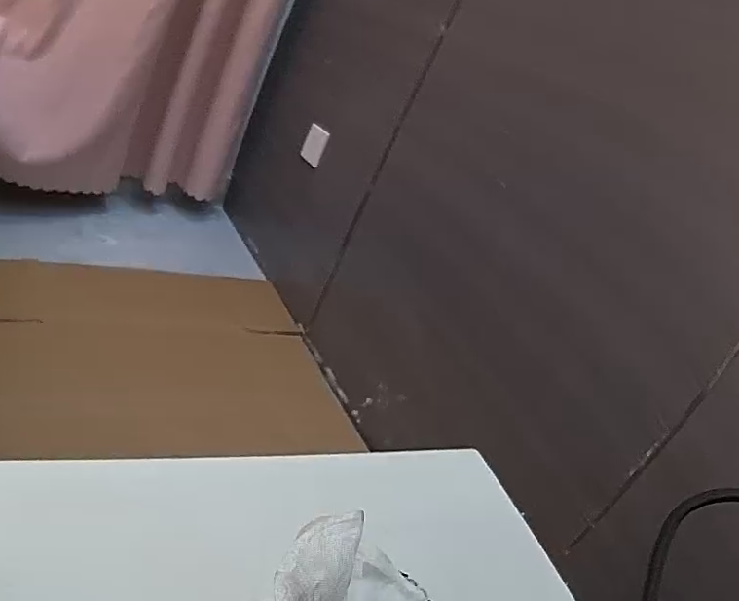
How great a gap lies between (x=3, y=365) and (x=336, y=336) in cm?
64.1

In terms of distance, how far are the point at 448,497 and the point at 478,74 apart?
2.646 ft

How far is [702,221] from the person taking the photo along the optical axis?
0.624 meters

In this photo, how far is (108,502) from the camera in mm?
245

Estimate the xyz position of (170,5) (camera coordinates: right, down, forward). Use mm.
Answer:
(-436, -745, 1276)

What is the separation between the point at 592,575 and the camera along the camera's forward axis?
0.657 meters

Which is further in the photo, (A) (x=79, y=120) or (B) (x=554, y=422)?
(A) (x=79, y=120)

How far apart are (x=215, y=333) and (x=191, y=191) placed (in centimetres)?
61.7

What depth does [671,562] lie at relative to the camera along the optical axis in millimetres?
575

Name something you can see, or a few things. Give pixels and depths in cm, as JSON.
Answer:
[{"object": "sheer white organza pouch", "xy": [332, 585], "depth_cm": 13.7}, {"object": "white table", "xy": [103, 532], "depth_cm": 23.0}]

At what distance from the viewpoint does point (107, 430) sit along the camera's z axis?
0.859 metres

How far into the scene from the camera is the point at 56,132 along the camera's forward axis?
127.6 centimetres

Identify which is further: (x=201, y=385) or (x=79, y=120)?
(x=79, y=120)

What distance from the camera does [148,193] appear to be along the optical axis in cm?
172.4

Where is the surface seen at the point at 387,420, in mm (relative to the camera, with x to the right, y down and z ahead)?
(33, 210, 1043)

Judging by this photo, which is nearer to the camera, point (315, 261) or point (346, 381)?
point (346, 381)

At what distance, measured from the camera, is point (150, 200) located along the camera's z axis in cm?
167.8

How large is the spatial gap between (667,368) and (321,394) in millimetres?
695
